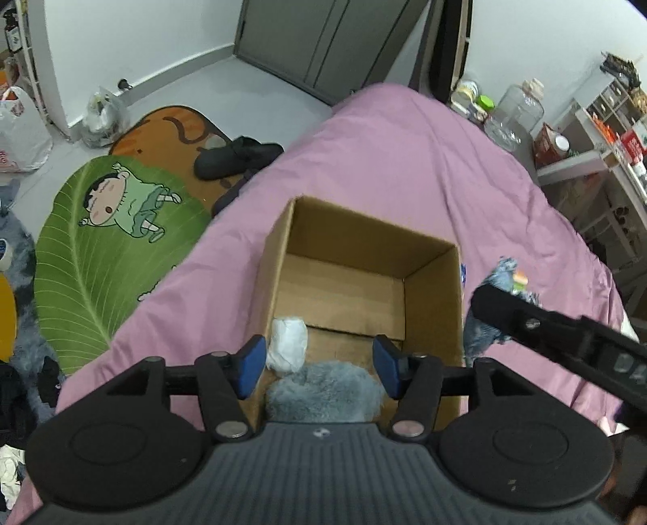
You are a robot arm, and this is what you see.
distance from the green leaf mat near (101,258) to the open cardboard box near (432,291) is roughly 79.4 cm
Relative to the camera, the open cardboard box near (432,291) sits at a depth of 27.1 cm.
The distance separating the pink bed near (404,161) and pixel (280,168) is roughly 19.3 cm.
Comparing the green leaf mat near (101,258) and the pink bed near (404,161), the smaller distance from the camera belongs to the pink bed.
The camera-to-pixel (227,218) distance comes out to 30.7 cm.
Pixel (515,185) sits 51.5 cm from the camera.
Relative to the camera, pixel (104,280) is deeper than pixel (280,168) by 27.0 cm.
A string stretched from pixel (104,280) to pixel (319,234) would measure 66.9 cm.
